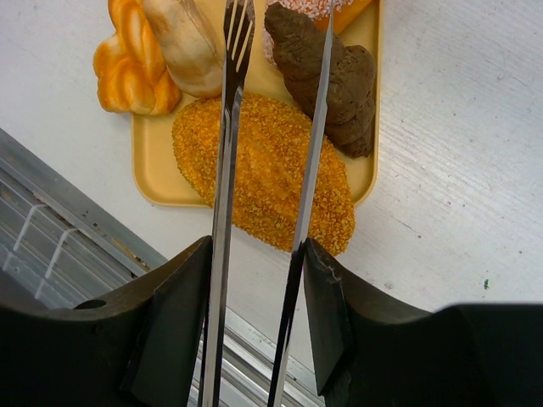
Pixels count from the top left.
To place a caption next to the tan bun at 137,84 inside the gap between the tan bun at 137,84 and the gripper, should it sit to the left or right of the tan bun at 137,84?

right

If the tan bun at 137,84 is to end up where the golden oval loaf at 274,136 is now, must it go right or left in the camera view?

right

